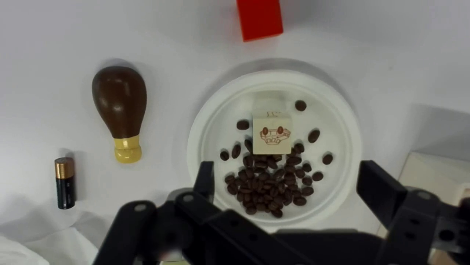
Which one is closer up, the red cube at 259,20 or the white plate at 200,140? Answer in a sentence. That's the red cube.
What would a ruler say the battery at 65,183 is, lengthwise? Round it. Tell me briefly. Probably 5 cm.
